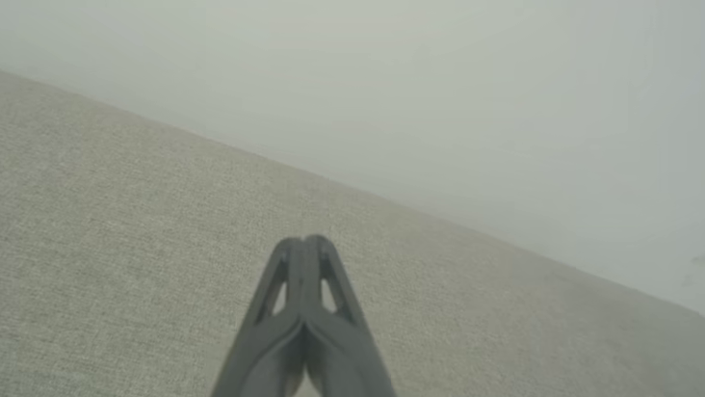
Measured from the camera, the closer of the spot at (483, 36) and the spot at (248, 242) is the spot at (248, 242).
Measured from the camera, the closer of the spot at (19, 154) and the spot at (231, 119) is the spot at (19, 154).
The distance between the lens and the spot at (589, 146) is 68.7 cm.
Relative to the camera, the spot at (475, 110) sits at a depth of 64.8 cm.
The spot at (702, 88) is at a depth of 65.3 cm.
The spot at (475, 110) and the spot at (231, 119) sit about 32.6 cm from each other.
